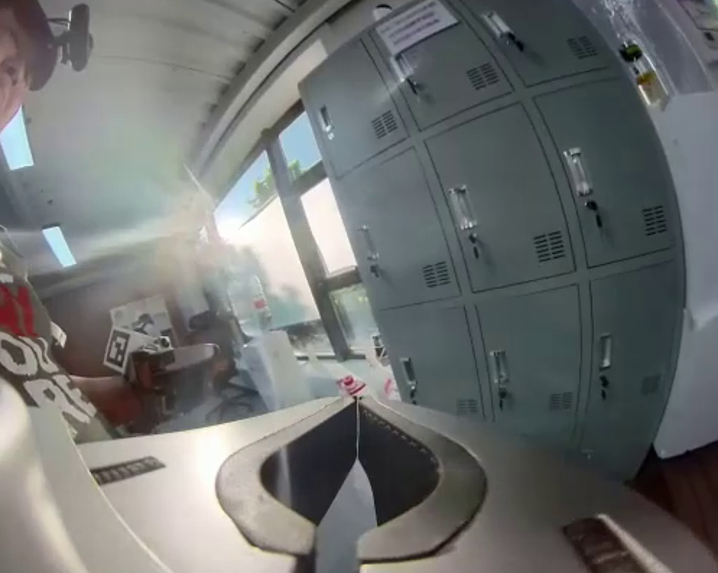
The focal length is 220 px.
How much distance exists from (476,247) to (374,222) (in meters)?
0.29

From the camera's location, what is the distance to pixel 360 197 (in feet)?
2.09

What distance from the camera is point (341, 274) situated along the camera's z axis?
1.67m

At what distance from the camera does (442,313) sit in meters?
0.59

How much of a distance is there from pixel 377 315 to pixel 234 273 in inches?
99.95

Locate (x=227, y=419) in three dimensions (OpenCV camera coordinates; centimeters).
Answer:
(-148.7, 149.2, 202.3)

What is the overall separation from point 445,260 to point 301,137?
170.5 centimetres

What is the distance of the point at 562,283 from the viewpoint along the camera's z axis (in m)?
0.41

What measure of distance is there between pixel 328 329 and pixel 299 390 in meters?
0.54

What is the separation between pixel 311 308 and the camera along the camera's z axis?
1.97m

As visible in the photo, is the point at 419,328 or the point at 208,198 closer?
the point at 419,328

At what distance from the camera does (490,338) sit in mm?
536

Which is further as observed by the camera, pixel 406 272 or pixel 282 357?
pixel 282 357

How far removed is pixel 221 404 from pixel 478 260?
2.96 metres

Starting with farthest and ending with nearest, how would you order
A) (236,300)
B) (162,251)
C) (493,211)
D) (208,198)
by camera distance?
(162,251) > (208,198) > (236,300) > (493,211)

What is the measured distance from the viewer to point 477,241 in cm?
50.0

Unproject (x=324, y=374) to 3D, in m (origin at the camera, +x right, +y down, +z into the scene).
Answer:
(-0.292, 0.738, 1.742)

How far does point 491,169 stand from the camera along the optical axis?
43.6 cm

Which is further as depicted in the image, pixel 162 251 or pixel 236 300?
pixel 162 251

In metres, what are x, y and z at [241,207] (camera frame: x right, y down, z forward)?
(-1.307, -0.888, 2.203)

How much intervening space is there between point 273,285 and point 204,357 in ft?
6.73

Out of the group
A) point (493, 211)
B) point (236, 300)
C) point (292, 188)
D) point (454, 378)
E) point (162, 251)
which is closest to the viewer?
point (493, 211)

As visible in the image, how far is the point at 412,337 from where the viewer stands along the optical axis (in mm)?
667
